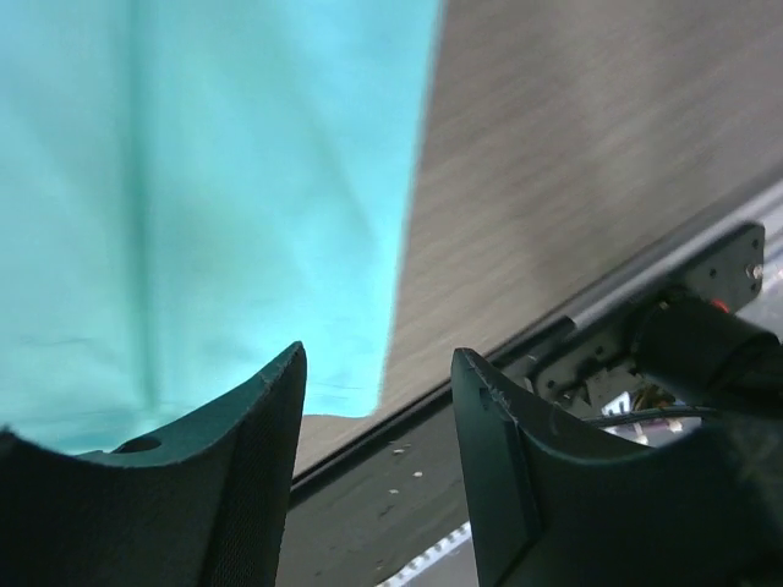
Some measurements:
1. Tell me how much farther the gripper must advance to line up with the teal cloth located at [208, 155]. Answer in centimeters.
The teal cloth is 7.5 cm ahead.
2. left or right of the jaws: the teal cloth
Easy: left.
